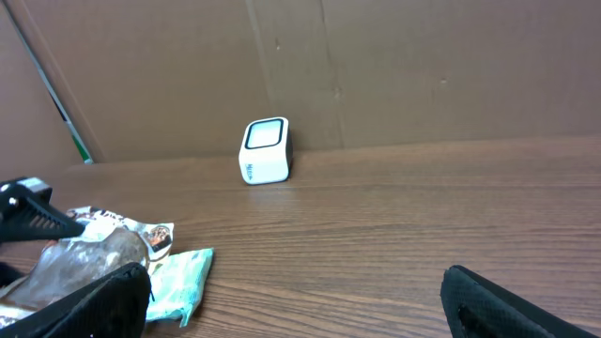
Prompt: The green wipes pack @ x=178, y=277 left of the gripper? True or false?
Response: true

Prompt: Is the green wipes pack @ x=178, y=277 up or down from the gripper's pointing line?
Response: down

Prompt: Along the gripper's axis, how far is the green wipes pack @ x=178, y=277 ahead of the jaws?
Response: 17.6 centimeters

